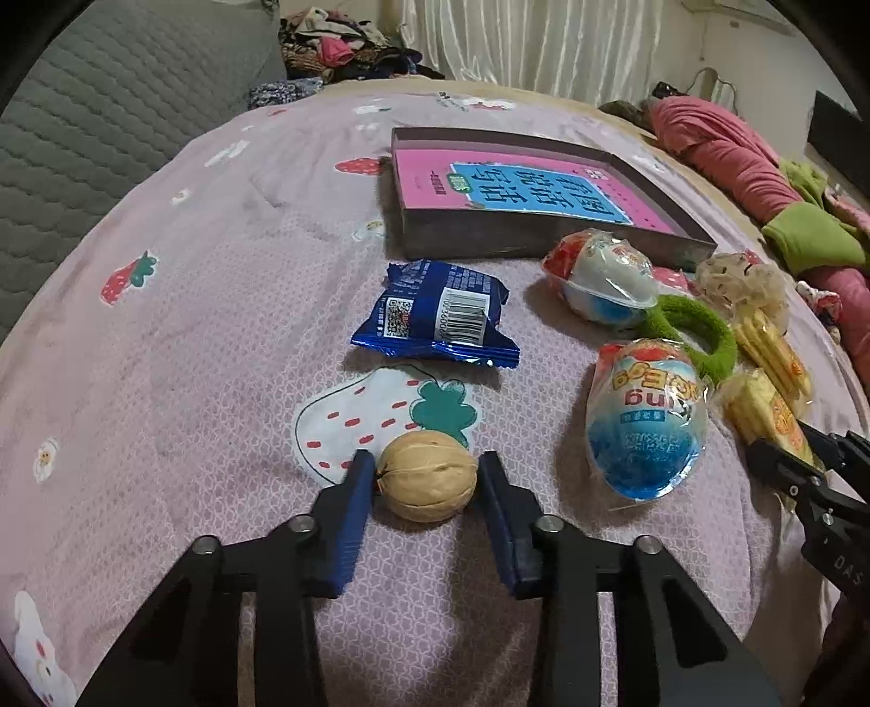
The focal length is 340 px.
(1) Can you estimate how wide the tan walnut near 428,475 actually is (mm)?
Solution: Around 33 millimeters
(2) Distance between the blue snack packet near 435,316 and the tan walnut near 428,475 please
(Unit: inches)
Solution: Around 2.7 inches
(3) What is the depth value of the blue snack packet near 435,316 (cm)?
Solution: Around 14.1 centimeters
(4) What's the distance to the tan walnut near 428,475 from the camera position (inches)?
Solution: Around 4.0 inches
